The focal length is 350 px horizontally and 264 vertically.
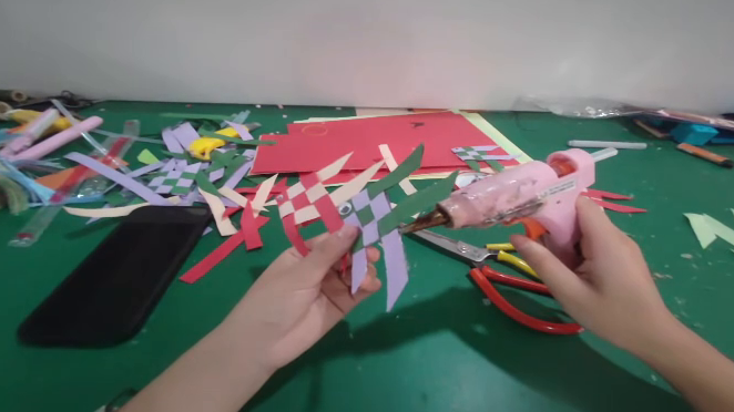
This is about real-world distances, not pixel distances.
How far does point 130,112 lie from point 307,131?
1.001 feet

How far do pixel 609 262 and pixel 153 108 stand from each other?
26.71 inches

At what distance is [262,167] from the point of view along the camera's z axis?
449mm

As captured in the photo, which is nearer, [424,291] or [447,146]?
[424,291]

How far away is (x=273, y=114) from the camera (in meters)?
0.58

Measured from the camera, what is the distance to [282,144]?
19.84 inches

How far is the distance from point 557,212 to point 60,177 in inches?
20.45

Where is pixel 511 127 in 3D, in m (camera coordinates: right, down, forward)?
(0.248, -0.178, 0.569)

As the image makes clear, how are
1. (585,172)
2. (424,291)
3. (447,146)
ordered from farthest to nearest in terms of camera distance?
1. (447,146)
2. (424,291)
3. (585,172)

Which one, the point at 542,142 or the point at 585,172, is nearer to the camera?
the point at 585,172

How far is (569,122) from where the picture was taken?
58.2 cm

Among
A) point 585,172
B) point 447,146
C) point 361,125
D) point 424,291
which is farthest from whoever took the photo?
point 361,125

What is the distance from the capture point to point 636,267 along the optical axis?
193 millimetres

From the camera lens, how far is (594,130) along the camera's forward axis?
0.55 m

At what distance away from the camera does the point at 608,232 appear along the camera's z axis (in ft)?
0.64

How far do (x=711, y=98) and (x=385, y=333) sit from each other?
0.75 meters

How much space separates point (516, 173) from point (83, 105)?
2.355 feet

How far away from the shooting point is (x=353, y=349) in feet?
0.90

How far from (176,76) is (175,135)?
0.953 feet

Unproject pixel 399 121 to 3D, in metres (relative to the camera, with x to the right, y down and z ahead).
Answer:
(0.056, -0.191, 0.572)

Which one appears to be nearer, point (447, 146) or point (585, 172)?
point (585, 172)

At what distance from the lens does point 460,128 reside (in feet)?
1.81

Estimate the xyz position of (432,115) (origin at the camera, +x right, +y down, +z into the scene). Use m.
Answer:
(0.116, -0.212, 0.590)
